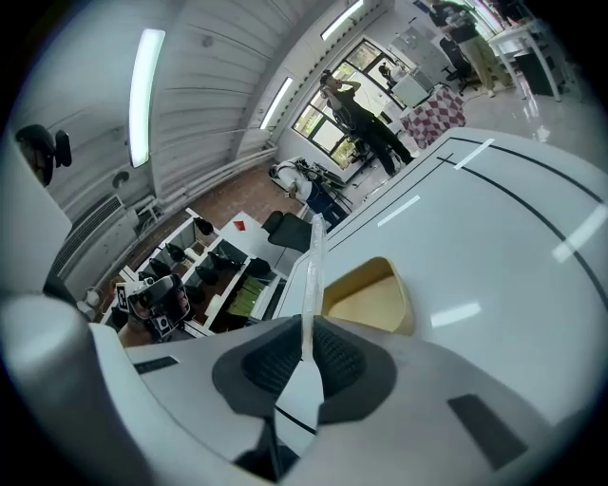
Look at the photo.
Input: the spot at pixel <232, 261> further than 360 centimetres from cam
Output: no
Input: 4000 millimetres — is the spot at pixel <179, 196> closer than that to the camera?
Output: yes
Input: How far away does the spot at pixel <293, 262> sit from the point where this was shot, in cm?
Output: 215.2 centimetres
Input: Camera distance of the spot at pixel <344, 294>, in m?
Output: 0.254 metres
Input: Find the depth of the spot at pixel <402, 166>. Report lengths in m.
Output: 2.076 metres
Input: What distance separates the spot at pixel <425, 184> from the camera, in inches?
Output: 9.5 inches
